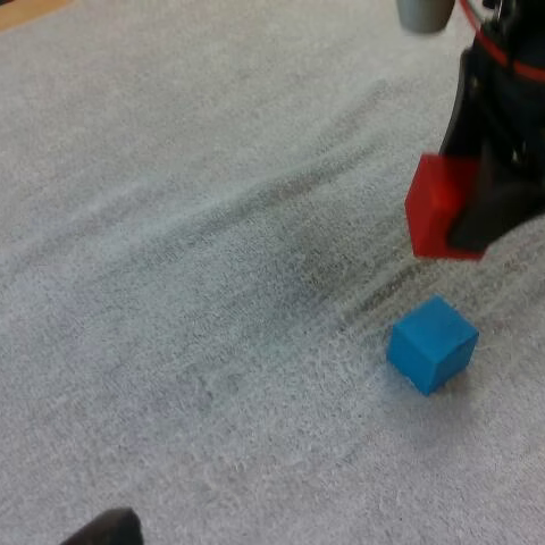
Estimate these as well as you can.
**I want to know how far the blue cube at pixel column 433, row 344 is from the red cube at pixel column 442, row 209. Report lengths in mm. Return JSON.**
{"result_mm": 118}

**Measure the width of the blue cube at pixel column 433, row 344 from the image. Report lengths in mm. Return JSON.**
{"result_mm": 58}

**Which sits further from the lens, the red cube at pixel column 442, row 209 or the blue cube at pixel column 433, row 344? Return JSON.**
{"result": "blue cube"}

